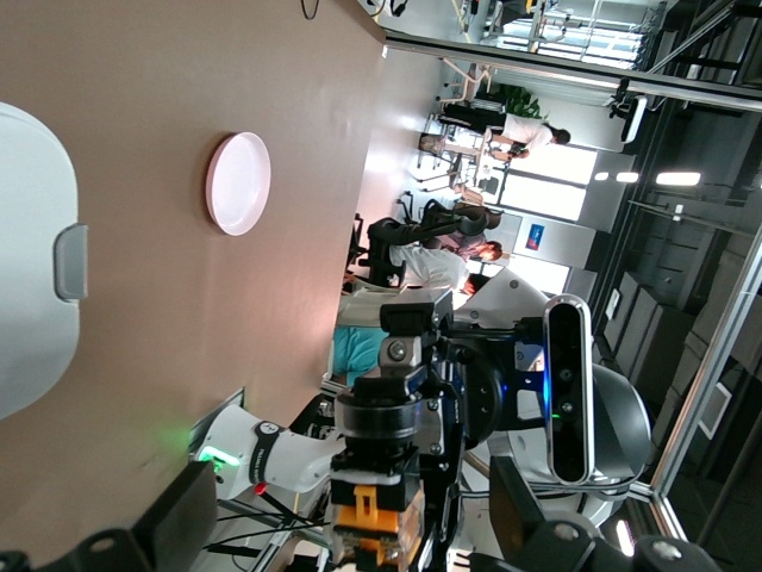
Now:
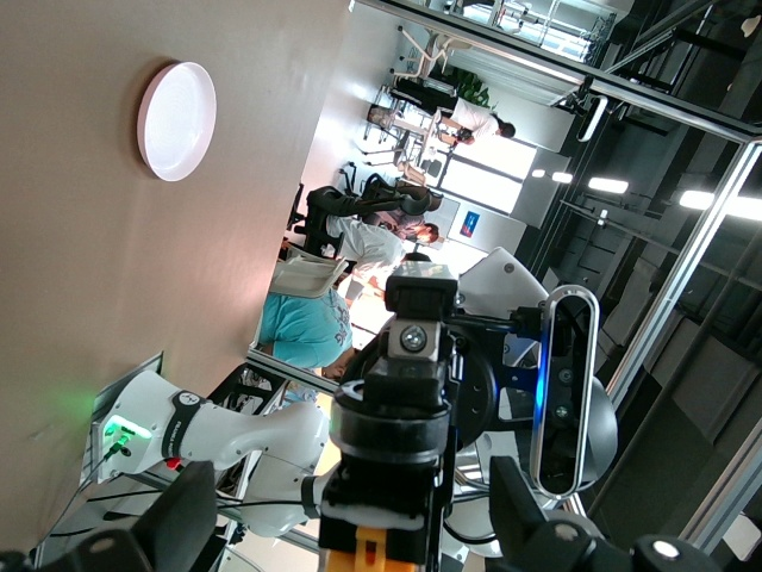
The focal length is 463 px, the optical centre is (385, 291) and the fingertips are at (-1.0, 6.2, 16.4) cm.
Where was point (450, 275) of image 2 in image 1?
[430, 299]
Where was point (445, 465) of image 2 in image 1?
[452, 455]
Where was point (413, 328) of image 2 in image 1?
[397, 342]
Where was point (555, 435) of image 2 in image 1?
[564, 429]
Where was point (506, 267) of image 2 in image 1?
[511, 283]
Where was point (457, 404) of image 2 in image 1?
[467, 405]
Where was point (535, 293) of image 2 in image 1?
[538, 304]
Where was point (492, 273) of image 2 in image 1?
[499, 290]
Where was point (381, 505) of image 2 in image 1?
[369, 469]
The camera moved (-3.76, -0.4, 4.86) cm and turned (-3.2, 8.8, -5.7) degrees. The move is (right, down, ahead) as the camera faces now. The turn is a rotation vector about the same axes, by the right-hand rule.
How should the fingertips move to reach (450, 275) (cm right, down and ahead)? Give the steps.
In image 1: (430, 299)
Lens distortion: small
With the camera's turn undone = (430, 299) rotated by (3.2, -8.8, 5.7) degrees = (359, 274)
Shift in x = 359 - 450 = -91 px
Pixels from centre = 359 - 385 = -26 px
Depth = (focal length * move right - pixels from centre * move ahead) / shift = (463 * (-3.76) - (-26) * 4.86) / (-91) = (-1740.88 - (-126.36)) / (-91) = -1614.52 / (-91) = 17.7 cm
Right of the camera = (x - centre x) * depth / focal length = (450 - 385) * 17.7 / 463 = 2.5 cm
Down from the camera = (y - centre y) * depth / focal length = (275 - 291) * 17.7 / 463 = -0.6 cm
From the fingertips = (right, down, depth) - fingertips = (2.5, -0.6, 17.7) - (-1.0, 6.2, 16.4) = (3.5, -6.8, 1.3) cm
Is that point where the fingertips would close? no
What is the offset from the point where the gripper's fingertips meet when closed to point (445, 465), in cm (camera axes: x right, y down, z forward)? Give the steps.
In image 1: (452, 455)
Lens distortion: small
With the camera's turn undone = (452, 455) rotated by (3.2, -8.8, 5.7) degrees = (365, 427)
Shift in x = 365 - 445 = -80 px
Pixels from centre = 365 - 385 = -20 px
Depth = (focal length * move right - pixels from centre * move ahead) / shift = (463 * (-3.76) - (-20) * 4.86) / (-80) = (-1740.88 - (-97.2)) / (-80) = -1643.68 / (-80) = 20.5 cm
Right of the camera = (x - centre x) * depth / focal length = (445 - 385) * 20.5 / 463 = 2.7 cm
Down from the camera = (y - centre y) * depth / focal length = (465 - 291) * 20.5 / 463 = 7.7 cm
From the fingertips = (right, down, depth) - fingertips = (2.7, 7.7, 20.5) - (-1.0, 6.2, 16.4) = (3.7, 1.5, 4.1) cm
Is that point where the fingertips would close? no
